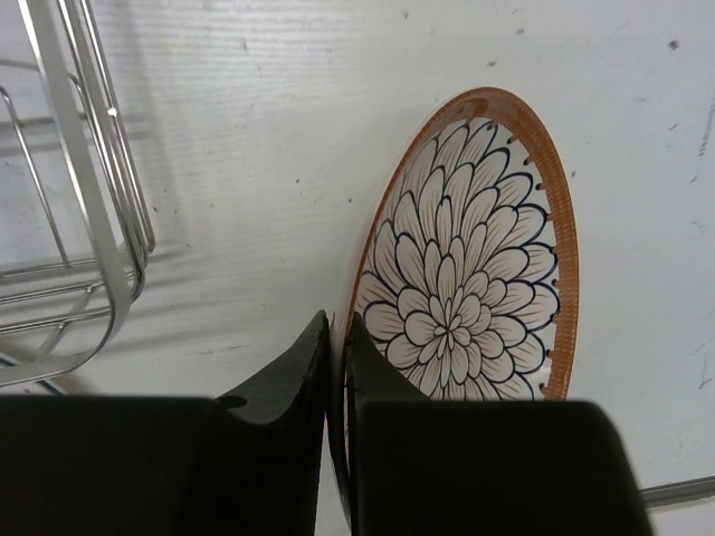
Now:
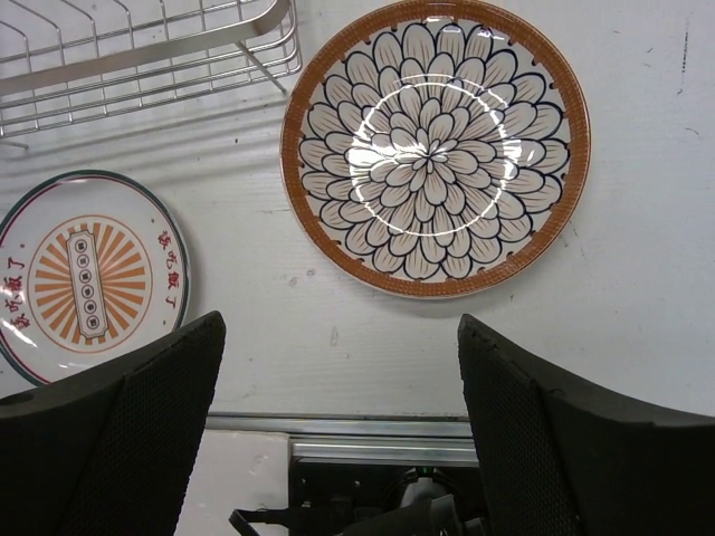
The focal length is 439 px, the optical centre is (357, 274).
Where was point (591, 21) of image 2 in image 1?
[617, 84]
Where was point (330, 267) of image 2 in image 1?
hidden
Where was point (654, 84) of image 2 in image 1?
[671, 169]
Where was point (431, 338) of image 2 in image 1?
hidden
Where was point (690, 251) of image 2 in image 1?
[673, 347]
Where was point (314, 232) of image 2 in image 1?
hidden
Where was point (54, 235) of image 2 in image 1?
out of view
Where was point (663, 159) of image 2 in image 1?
[665, 256]
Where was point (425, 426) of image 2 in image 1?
out of view
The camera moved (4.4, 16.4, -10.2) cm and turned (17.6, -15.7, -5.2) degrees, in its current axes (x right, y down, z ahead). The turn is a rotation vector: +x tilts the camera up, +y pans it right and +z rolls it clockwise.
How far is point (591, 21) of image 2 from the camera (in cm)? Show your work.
Same point in image 1: (617, 84)
Lens distortion: small
With the camera's turn undone = (617, 84) rotated by (-17.6, 15.7, 5.2) degrees = (797, 237)
Parallax in y = 237 − 21 = 216 px
Pixels from centre = 237 − 274 = -37 px
Depth = (focal length × move down − pixels from centre × move ahead) / parallax = (439 × 16.4 − (-37) × (-10.2)) / 216 = (7199.6 − 377.4) / 216 = 6822.2 / 216 = 31.6 cm
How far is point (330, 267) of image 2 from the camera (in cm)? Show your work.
Same point in image 1: hidden, so can't triangulate
Depth by eye ≈ 33.2 cm
